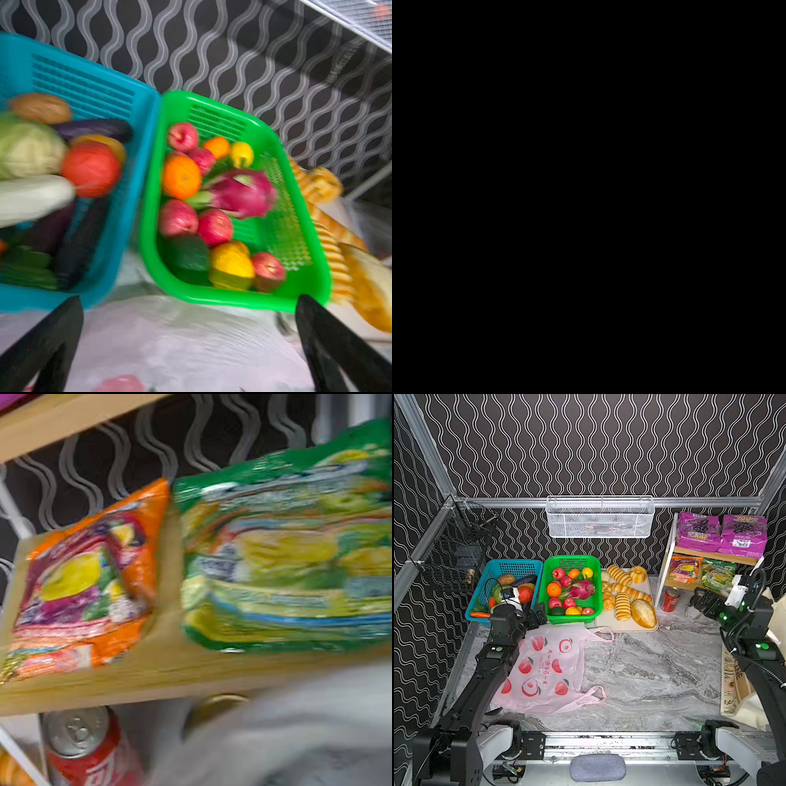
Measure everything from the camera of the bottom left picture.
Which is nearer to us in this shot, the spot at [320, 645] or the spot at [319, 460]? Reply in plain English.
Of the spot at [320, 645] and the spot at [319, 460], the camera is closer to the spot at [320, 645].

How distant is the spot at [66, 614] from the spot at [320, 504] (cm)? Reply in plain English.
Going straight from the spot at [320, 504] to the spot at [66, 614] covers 16.7 cm.

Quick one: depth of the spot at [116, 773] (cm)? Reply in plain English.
Along the camera's viewing axis, the spot at [116, 773] is 33.7 cm out.

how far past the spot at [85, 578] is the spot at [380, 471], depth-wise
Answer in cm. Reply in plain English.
Along the optical axis, the spot at [380, 471] lies beyond the spot at [85, 578] by 5.3 cm.

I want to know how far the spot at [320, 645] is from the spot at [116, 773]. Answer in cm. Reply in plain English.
The distance from the spot at [320, 645] to the spot at [116, 773] is 16.6 cm.

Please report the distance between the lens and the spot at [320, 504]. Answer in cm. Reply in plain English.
The distance between the camera and the spot at [320, 504] comes out to 33.0 cm.

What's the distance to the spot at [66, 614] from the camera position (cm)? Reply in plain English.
The camera is separated from the spot at [66, 614] by 29.2 cm.

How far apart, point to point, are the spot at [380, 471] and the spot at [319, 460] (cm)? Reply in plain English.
As the crow flies, the spot at [380, 471] to the spot at [319, 460] is 3.5 cm.

